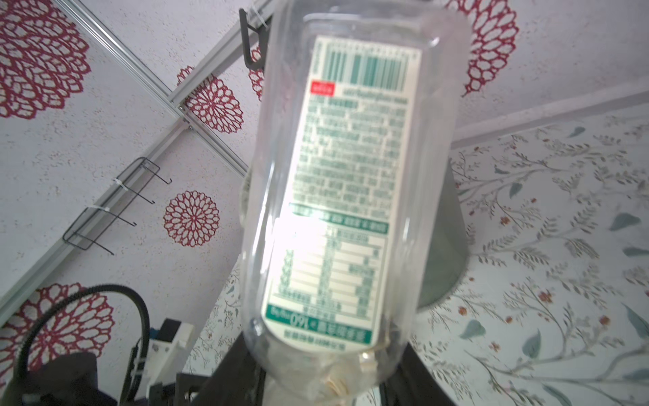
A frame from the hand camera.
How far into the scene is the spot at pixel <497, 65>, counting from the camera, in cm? Roughly 41.9 cm.
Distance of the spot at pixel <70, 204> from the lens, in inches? Roughly 20.7 in.
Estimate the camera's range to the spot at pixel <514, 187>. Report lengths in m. Roughly 0.387 m.
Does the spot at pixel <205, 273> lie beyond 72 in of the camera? No.
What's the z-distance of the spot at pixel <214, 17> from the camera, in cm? Roughly 49.3 cm.
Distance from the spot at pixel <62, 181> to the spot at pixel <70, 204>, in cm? Roughly 5.1 cm.
